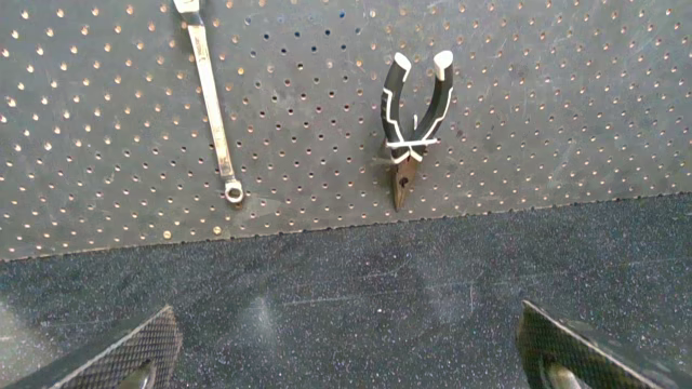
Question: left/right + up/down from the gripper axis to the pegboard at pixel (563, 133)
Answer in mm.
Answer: right by 213 mm, down by 29 mm

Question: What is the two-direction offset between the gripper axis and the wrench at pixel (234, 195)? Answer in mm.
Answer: left by 122 mm, down by 85 mm

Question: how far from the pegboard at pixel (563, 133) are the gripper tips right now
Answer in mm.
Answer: 363 mm

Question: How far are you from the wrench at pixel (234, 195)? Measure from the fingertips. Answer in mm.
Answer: 283 mm

